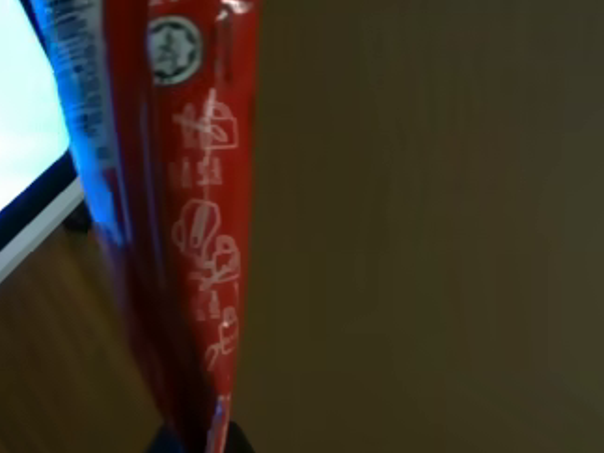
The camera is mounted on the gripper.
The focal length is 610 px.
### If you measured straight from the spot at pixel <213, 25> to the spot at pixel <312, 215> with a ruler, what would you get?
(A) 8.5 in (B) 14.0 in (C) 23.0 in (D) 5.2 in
A

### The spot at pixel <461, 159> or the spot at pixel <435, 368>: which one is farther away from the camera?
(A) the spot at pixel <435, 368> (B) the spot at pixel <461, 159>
A

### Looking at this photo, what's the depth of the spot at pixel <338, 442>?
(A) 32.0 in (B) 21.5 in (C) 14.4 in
C

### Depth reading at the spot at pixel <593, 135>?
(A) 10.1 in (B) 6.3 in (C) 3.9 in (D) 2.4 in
A

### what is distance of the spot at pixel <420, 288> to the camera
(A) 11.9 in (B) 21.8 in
A

